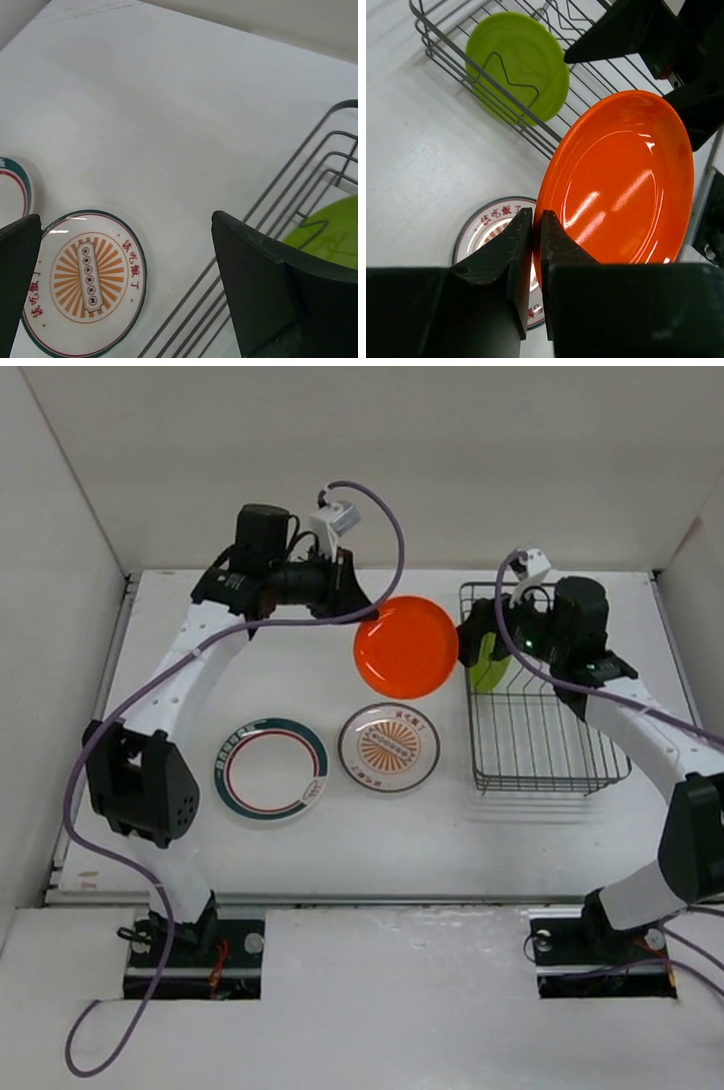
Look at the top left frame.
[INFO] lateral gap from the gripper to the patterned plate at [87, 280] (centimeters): left 5.7
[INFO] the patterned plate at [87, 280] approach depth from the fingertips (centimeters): 6.2
